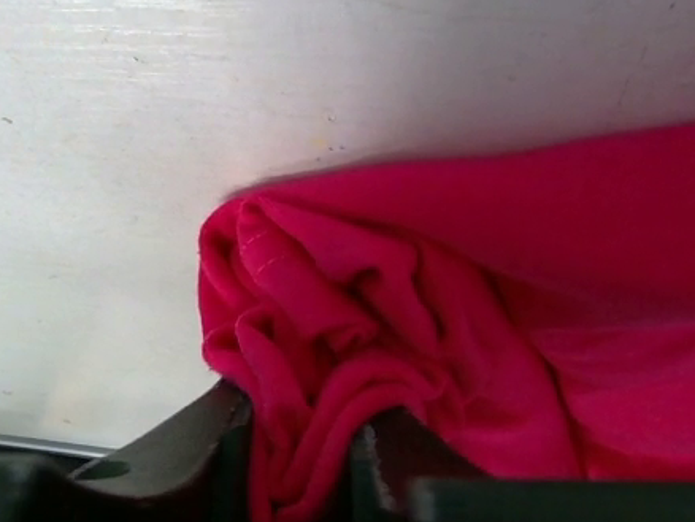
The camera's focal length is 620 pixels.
Could you estimate how far pixel (268,162) is from the camera?
Seen from the camera, pixel (268,162) lies at a depth of 0.119 m.

need distance the red shirt at (548,310) to pixel (273,286)
The straight-line distance between the red shirt at (548,310) and pixel (273,286) is 0.055 m.

What's the distance from my viewpoint to the tabletop at (151,57)?
Measured from the camera, the tabletop at (151,57) is 0.100 m away.

How far do you reckon pixel (624,272) is from the tabletop at (151,57)?
Pixel (624,272) and the tabletop at (151,57) are 0.088 m apart.

